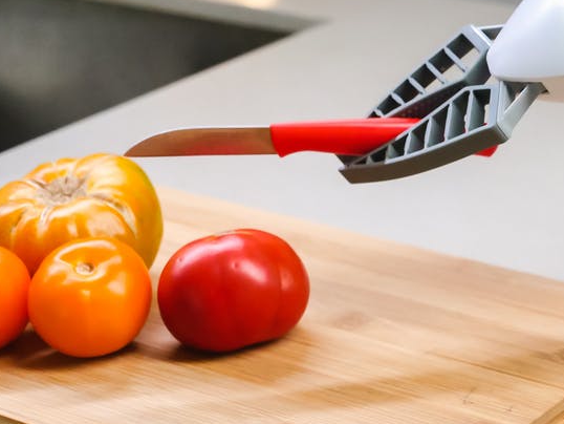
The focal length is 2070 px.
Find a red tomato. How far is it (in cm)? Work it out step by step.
Location: (232, 291)
Edge pixels: (159, 304), (307, 275)
Size in the image = √((307 - 159)² + (304 - 275)²) = 151 px
Actual size ≈ 8.0 cm
Distance from the camera = focal length · actual size / size in the image = 2070 · 8.0 / 151 = 109.7 cm
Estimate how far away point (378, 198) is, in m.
1.443
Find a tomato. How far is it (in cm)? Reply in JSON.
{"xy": [72, 207], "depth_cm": 116.1}
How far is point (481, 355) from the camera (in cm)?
110.7
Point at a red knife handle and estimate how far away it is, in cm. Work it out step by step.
Location: (342, 135)
Edge pixels: (272, 138), (495, 148)
Size in the image = √((495 - 272)² + (148 - 138)²) = 223 px
Actual size ≈ 11.1 cm
Distance from the camera = focal length · actual size / size in the image = 2070 · 11.1 / 223 = 103.0 cm
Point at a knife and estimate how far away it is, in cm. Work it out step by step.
Location: (279, 138)
Edge pixels: (125, 153), (495, 148)
Size in the image = √((495 - 125)² + (153 - 148)²) = 370 px
Actual size ≈ 18.6 cm
Distance from the camera = focal length · actual size / size in the image = 2070 · 18.6 / 370 = 104.1 cm
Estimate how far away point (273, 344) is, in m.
1.125
